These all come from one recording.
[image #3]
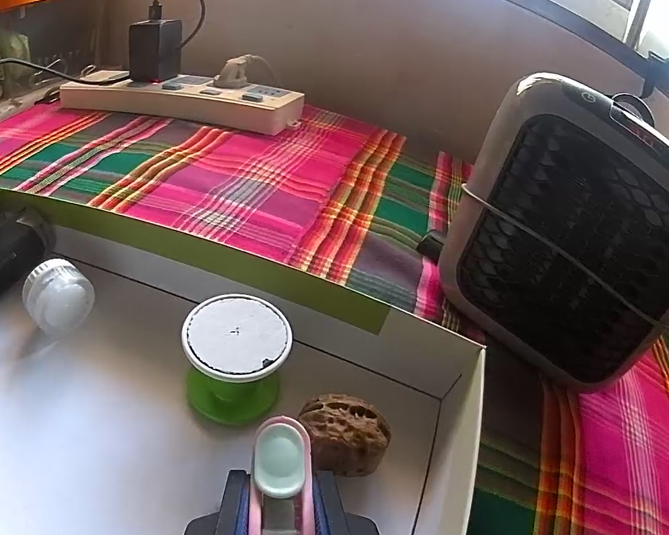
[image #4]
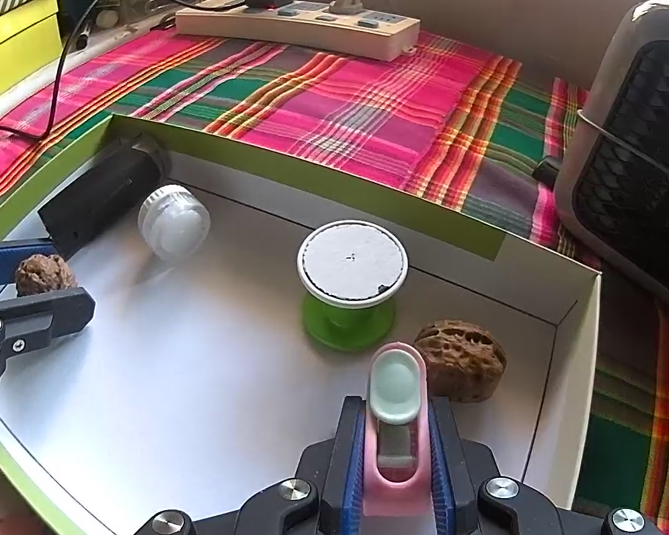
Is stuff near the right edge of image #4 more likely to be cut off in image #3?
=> No
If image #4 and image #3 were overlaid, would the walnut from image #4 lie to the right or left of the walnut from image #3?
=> Right
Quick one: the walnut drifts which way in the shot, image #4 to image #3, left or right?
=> Left
